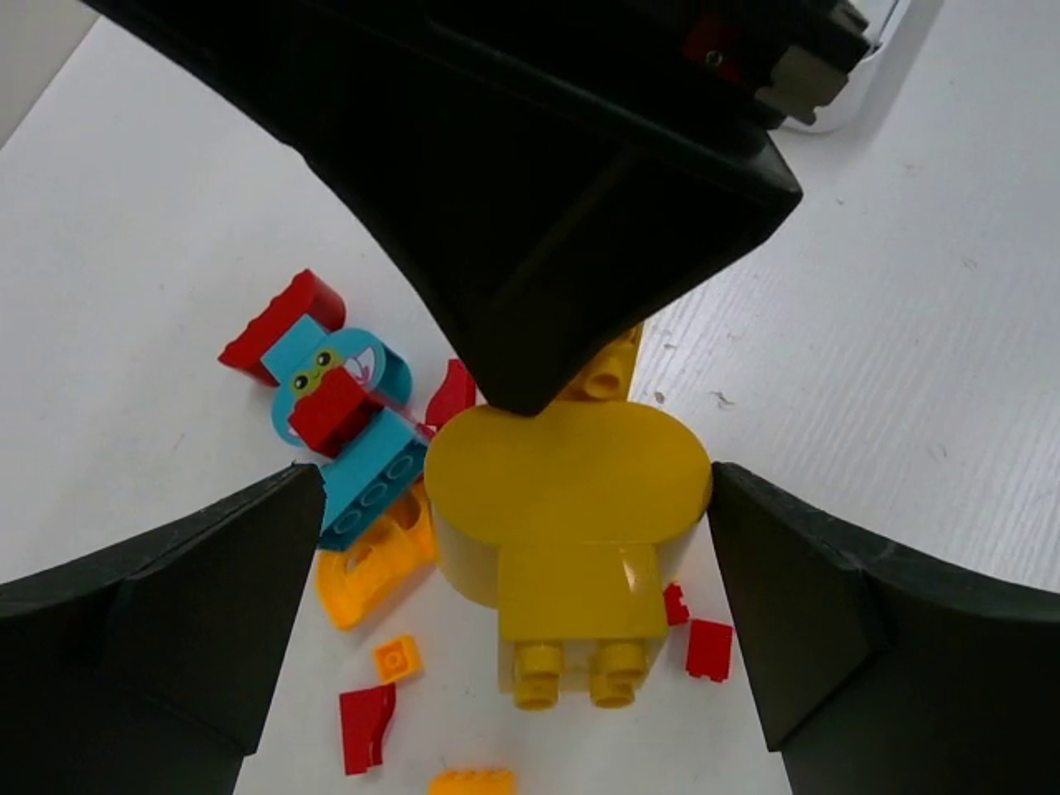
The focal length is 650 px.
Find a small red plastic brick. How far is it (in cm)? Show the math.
Location: (708, 661)
Edges: (706, 677), (713, 621)
Apparent size = √((713 − 706)² + (677 − 621)²) = 56 px
Actual size ≈ 2.1 cm
Distance = focal length × actual size / apparent size = 650 × 2.1 / 56 = 24.4 cm
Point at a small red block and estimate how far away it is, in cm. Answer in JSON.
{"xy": [679, 597], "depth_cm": 26.0}
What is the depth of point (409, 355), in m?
0.326
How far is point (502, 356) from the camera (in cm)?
12.8
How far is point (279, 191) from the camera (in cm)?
37.7
